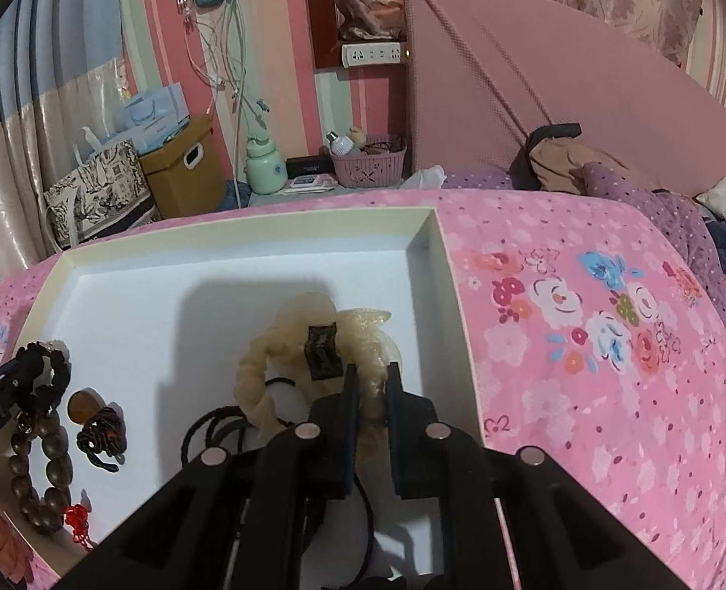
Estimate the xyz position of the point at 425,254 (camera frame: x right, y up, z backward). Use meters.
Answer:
(0.038, 0.024, -0.183)

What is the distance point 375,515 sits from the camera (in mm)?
105

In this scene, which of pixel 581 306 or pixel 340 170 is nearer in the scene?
pixel 581 306

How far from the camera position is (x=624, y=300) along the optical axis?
0.505 feet

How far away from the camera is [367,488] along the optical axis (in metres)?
0.113

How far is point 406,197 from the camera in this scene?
9.06 inches

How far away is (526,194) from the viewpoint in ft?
0.769

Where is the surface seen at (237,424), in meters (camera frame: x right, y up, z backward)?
(-0.058, -0.060, -0.125)

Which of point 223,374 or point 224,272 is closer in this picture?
point 223,374

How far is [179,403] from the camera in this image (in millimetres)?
139

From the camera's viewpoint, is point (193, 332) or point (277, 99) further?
point (277, 99)

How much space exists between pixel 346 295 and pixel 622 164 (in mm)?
1045

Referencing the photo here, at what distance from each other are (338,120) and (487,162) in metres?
0.415

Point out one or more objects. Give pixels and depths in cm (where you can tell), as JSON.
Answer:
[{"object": "purple dotted cloth", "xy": [654, 204]}, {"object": "cream scrunchie", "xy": [289, 349], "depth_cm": 12.8}, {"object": "little red charm", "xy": [77, 519]}]

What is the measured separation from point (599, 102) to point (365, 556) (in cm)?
103.3

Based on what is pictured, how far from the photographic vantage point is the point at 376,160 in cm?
72.2

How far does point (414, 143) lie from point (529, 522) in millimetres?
752

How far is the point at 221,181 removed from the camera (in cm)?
80.8
